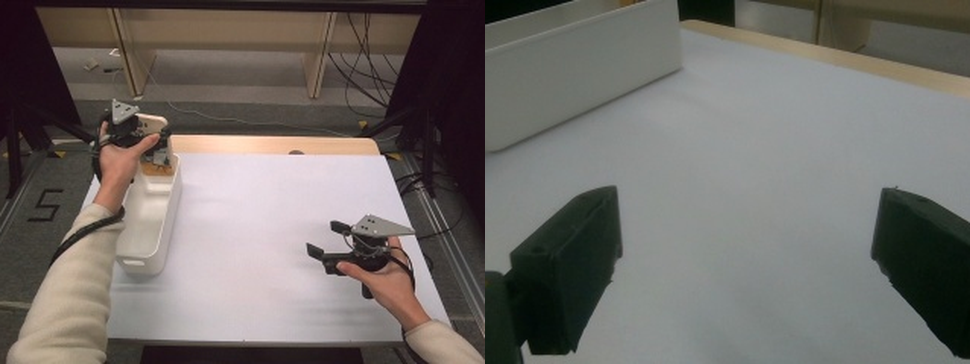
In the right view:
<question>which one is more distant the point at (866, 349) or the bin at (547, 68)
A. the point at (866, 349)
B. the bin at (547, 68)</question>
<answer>B</answer>
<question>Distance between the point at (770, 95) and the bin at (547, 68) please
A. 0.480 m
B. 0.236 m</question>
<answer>B</answer>
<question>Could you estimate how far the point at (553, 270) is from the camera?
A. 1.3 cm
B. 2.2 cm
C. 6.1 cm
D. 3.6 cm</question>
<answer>C</answer>
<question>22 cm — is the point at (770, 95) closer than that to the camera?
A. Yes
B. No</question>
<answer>B</answer>
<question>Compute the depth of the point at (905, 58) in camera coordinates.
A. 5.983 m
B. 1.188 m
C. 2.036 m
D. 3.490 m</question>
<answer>C</answer>
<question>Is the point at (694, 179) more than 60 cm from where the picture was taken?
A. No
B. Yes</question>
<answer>A</answer>
